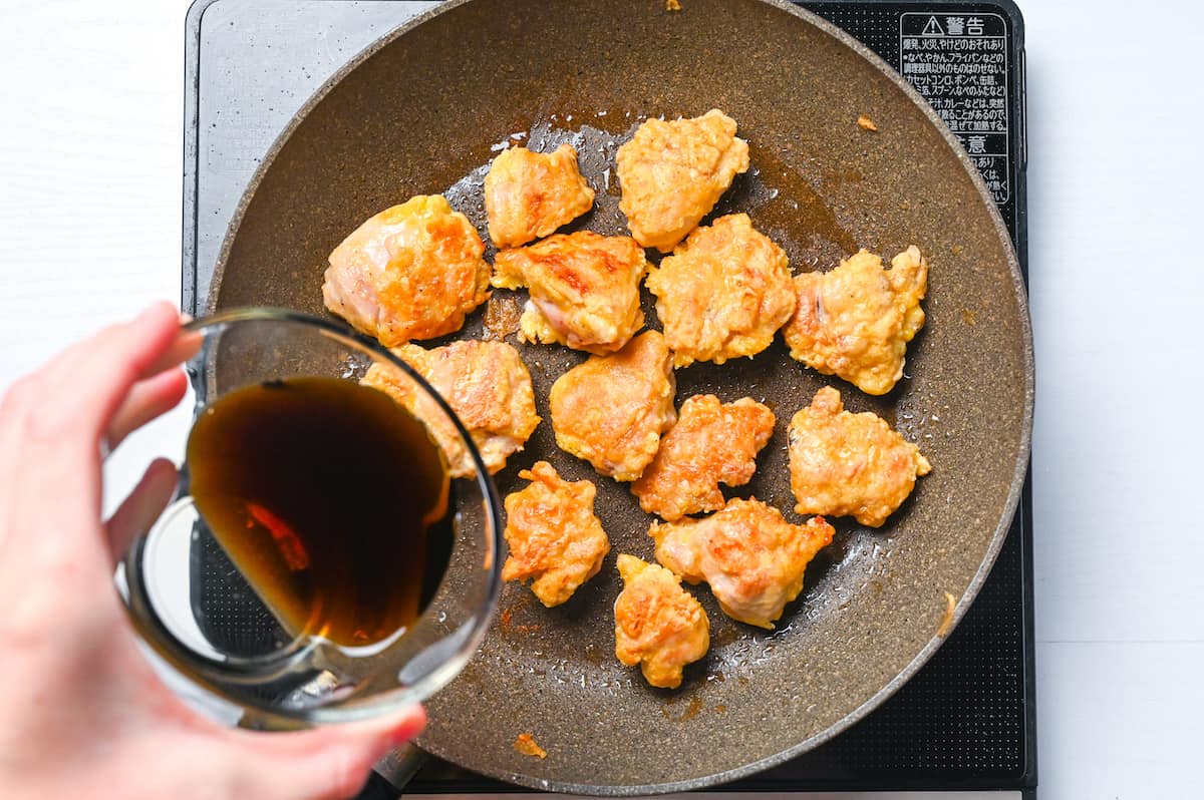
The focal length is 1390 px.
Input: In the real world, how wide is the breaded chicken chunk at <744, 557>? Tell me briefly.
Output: Probably around 1.5 inches.
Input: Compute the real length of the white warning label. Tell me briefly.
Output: It measures roughly 2.6 inches.
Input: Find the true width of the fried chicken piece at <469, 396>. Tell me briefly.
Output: It measures about 1.7 inches.
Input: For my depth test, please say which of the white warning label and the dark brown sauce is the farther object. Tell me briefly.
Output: The white warning label is more distant.
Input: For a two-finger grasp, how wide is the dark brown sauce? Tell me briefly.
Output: Best guess: 2.4 inches.
